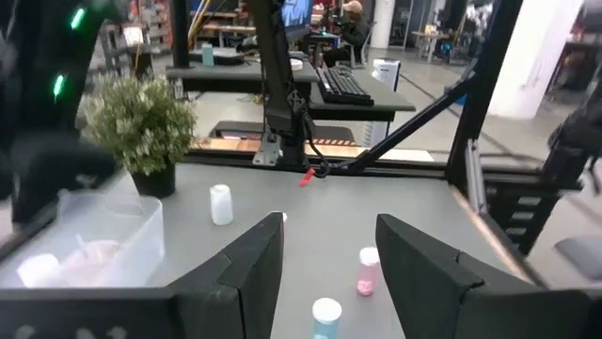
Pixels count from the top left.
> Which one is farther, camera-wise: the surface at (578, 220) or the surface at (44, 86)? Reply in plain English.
Between the surface at (44, 86) and the surface at (578, 220), the one that lies farther from the camera is the surface at (578, 220).
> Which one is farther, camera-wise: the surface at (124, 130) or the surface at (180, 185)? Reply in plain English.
Between the surface at (180, 185) and the surface at (124, 130), the one that lies farther from the camera is the surface at (180, 185).
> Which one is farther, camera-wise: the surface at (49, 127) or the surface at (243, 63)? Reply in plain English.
Between the surface at (243, 63) and the surface at (49, 127), the one that lies farther from the camera is the surface at (243, 63).
